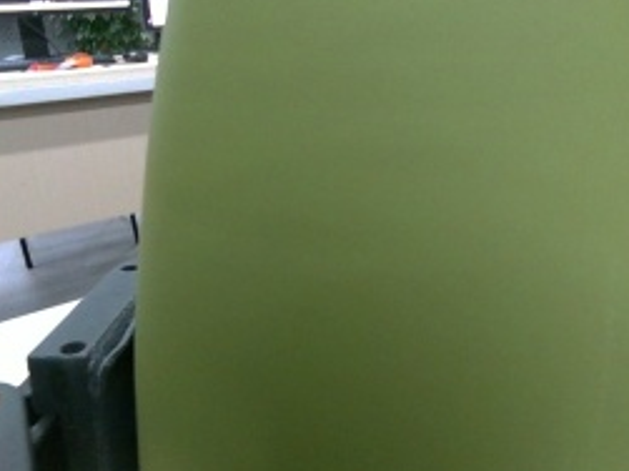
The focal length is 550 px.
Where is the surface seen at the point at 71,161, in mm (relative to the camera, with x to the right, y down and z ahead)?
(-663, -202, 1496)

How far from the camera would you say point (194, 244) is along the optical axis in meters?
0.06

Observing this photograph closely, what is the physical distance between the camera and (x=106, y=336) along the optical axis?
7.5 cm

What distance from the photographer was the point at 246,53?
0.189 ft

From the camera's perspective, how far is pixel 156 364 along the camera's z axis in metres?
0.06

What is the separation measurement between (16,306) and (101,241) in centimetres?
57.1

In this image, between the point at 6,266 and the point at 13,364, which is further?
the point at 6,266

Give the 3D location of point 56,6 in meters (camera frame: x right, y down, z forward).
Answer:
(-0.806, -0.717, 1.716)

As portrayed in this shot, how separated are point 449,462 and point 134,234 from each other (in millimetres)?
2496

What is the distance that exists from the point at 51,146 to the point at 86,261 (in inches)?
31.65

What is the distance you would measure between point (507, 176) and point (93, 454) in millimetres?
62

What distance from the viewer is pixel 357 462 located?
0.06 m

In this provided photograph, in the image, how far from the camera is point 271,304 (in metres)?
0.06

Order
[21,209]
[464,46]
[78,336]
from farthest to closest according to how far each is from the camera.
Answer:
[21,209]
[78,336]
[464,46]

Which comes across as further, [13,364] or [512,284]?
[13,364]

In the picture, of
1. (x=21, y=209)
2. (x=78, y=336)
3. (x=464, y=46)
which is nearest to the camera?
(x=464, y=46)

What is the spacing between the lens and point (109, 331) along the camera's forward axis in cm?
7.7

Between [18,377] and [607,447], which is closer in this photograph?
[607,447]

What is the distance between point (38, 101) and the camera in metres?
1.37

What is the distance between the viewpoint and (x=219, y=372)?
6.0 cm

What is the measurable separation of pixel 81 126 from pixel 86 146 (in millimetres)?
56

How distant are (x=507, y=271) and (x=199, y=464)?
4.1 centimetres

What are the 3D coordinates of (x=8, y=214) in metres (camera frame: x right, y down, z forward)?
(-0.815, -0.056, 1.459)
